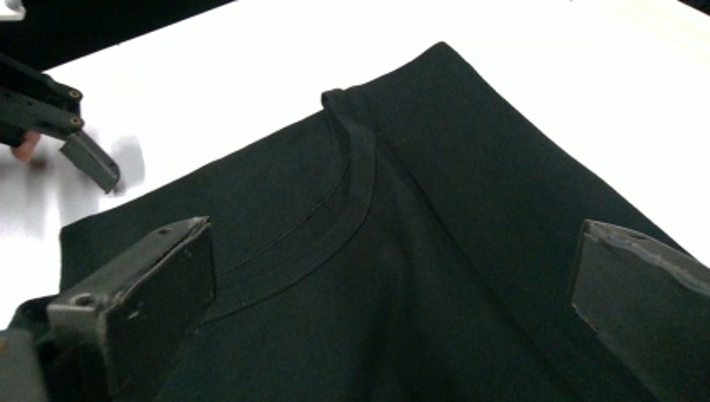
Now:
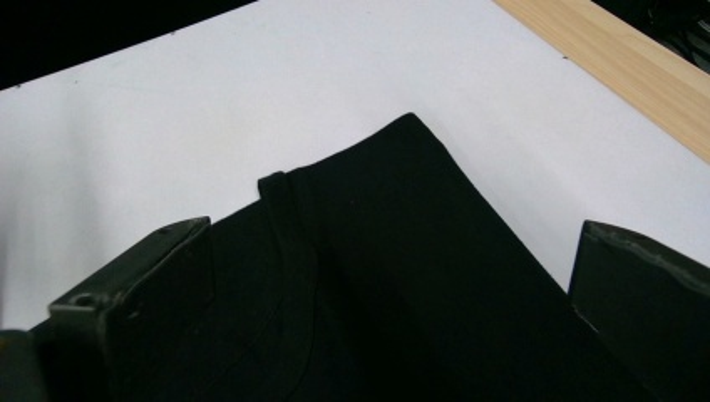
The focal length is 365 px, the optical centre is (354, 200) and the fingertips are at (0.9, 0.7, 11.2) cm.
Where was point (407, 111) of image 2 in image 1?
[439, 40]
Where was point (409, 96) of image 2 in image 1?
[439, 25]
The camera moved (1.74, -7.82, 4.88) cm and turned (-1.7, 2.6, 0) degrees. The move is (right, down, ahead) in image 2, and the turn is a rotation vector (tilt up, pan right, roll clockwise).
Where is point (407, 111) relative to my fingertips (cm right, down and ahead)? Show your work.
Match in image 1: (439, 40)
Lens distortion: small
Without the rotation = (439, 40) rotated by (1.7, -2.6, 0) degrees = (423, 29)
Shift in y = 29 - 111 = -82 px
Pixels from centre = 29 - 200 = -171 px
Depth = (focal length × move down - pixels from centre × move ahead) / shift = (365 × (-7.82) - (-171) × 4.88) / (-82) = (-2854.3 - (-834.48)) / (-82) = -2019.82 / (-82) = 24.6 cm
Right of the camera = (x - centre x) × depth / focal length = (407 - 354) × 24.6 / 365 = 3.6 cm
Down from the camera = (y - centre y) × depth / focal length = (111 - 200) × 24.6 / 365 = -6.0 cm
Offset = (right, down, depth) - fingertips = (3.6, -6.0, 24.6) - (0.9, 0.7, 11.2) = (2.7, -6.7, 13.4) cm
Between the fingers? no
